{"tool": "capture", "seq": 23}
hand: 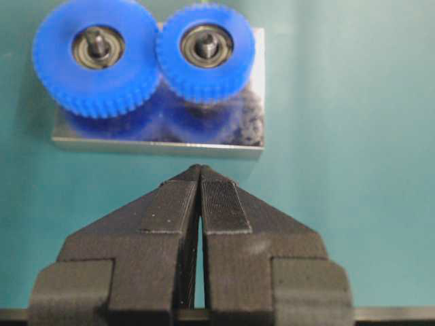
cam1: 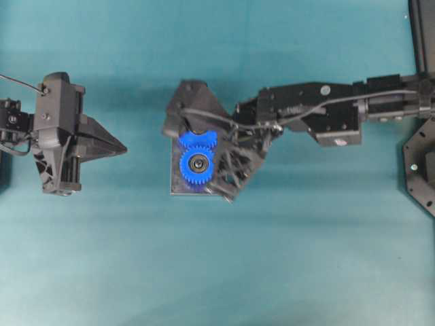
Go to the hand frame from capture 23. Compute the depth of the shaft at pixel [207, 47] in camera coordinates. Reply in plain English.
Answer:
It's 10.3 inches away.
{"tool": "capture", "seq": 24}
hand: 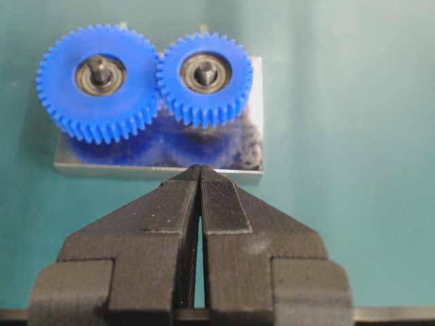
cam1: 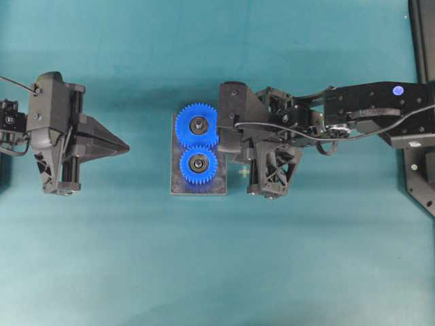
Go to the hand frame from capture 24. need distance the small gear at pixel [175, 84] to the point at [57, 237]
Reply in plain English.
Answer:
About 5.3 inches apart.
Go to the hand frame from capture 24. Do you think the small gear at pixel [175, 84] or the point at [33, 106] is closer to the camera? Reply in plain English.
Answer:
The small gear at pixel [175, 84] sits closer.
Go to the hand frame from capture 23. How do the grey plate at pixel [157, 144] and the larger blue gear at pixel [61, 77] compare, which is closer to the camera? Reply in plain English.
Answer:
It looks like the larger blue gear is nearer.
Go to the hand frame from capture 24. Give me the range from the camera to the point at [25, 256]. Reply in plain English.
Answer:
Somewhere near 11.5 inches.
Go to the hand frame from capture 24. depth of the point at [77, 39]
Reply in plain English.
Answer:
Approximately 11.4 inches.
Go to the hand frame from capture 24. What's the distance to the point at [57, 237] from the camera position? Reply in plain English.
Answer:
Roughly 11.8 inches.
